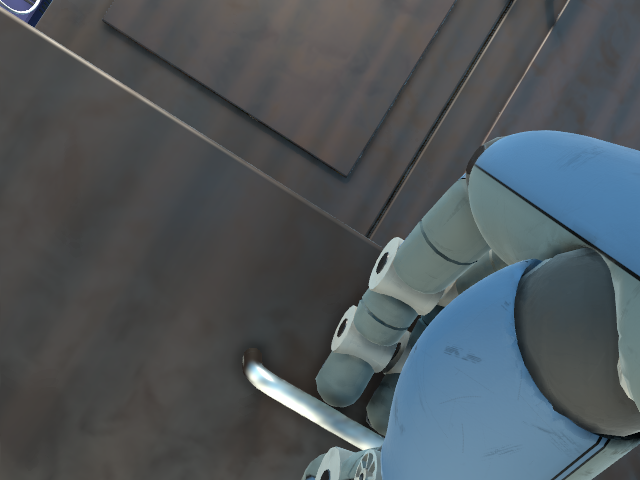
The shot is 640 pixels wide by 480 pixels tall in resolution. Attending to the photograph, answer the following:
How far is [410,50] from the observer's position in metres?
0.58

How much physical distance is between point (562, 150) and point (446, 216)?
6.6cm

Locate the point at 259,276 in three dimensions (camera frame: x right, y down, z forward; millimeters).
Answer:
(-32, 19, 290)

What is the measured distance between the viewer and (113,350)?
28.1cm

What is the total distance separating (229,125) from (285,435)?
1.157 feet

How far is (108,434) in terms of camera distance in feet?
0.92

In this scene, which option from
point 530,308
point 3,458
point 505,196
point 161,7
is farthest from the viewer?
point 161,7

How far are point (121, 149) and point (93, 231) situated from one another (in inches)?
1.73

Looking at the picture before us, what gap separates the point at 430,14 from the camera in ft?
1.90

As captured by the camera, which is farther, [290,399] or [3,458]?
[3,458]

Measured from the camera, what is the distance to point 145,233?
0.28 m

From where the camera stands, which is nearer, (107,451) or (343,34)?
(107,451)

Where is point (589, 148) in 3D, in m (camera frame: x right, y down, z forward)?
(0.068, -0.023, 0.139)

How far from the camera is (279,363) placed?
0.957 feet

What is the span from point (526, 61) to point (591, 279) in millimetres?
557

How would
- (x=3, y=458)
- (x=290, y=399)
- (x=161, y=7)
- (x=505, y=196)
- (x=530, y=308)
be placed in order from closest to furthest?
(x=530, y=308)
(x=505, y=196)
(x=290, y=399)
(x=3, y=458)
(x=161, y=7)

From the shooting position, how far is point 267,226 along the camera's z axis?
290 millimetres

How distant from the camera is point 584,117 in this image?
60.0cm

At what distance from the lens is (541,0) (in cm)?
59.8

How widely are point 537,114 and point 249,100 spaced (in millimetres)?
308

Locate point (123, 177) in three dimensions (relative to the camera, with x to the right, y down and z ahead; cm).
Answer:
(-10.0, -3.2, 28.1)

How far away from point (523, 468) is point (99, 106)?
0.831 ft
